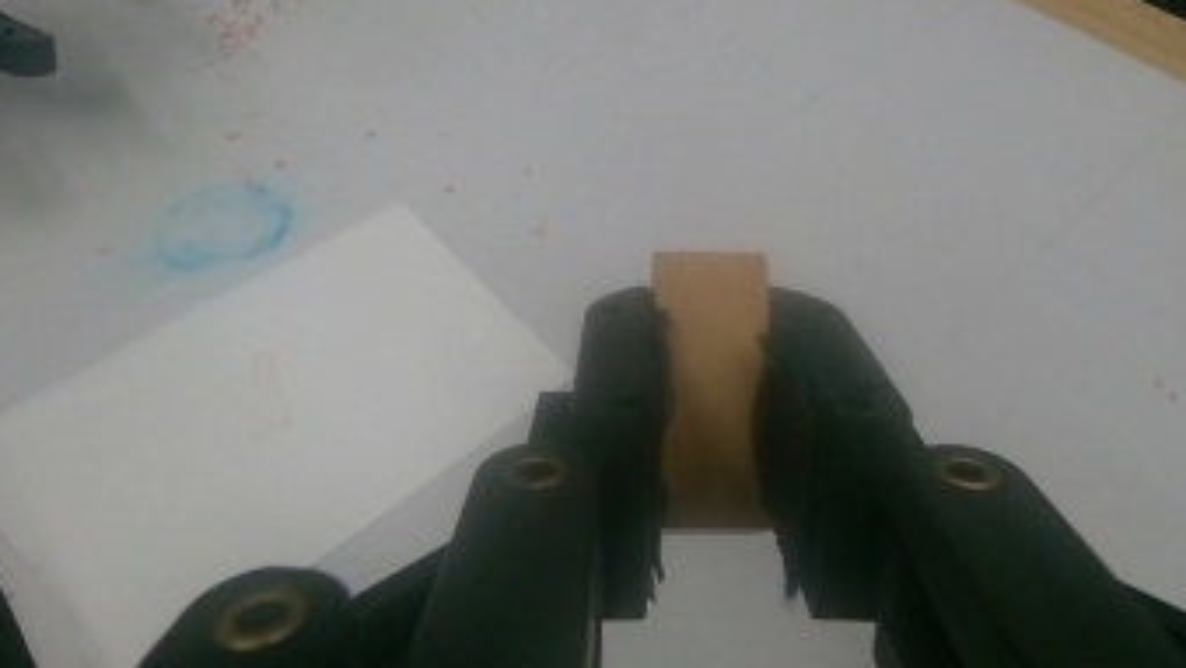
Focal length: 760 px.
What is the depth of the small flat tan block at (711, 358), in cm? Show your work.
True size ≈ 4.0 cm
Edges: (711, 253), (711, 529)
Size in the image = 529 - 253 = 276 px
Depth = focal length · true size / size in the image = 760 · 4.0 / 276 = 11.0 cm
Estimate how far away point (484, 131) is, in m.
0.325
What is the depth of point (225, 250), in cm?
28.0
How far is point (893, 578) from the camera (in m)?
0.072
